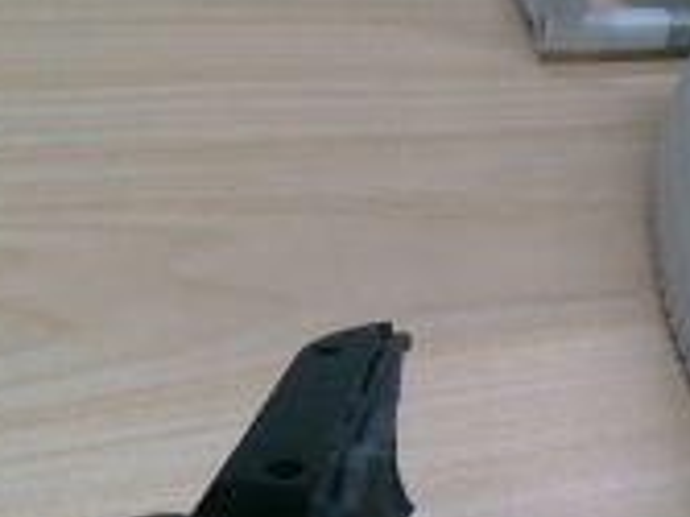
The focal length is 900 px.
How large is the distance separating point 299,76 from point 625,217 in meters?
0.093

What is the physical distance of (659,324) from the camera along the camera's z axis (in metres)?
0.174

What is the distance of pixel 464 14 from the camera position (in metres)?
0.267

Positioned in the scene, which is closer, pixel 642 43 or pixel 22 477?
pixel 22 477

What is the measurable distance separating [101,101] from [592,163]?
0.119 metres

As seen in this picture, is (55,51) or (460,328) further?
(55,51)

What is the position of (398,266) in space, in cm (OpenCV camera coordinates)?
(1.2, 0.2, 18.9)

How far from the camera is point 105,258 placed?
193 mm

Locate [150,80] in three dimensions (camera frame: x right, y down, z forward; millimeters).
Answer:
(-46, -43, 241)

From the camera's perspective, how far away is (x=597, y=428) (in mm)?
156

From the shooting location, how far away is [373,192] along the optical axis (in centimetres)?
20.7

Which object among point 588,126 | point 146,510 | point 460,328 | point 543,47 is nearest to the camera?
point 146,510

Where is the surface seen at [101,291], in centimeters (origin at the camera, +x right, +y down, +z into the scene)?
(-4.6, 0.7, 18.6)

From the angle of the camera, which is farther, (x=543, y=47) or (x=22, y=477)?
(x=543, y=47)

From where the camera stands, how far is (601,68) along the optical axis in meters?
0.246

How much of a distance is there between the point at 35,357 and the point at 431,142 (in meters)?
0.101

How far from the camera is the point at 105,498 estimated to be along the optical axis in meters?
0.151

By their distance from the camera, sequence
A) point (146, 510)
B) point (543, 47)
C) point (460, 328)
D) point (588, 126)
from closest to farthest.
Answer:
1. point (146, 510)
2. point (460, 328)
3. point (588, 126)
4. point (543, 47)

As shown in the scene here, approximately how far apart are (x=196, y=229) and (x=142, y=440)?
0.055m

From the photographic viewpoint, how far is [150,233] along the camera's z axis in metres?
0.198

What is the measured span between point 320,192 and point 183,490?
80mm

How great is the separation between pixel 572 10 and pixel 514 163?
0.174ft

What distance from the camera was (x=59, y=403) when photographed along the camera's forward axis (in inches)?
6.52
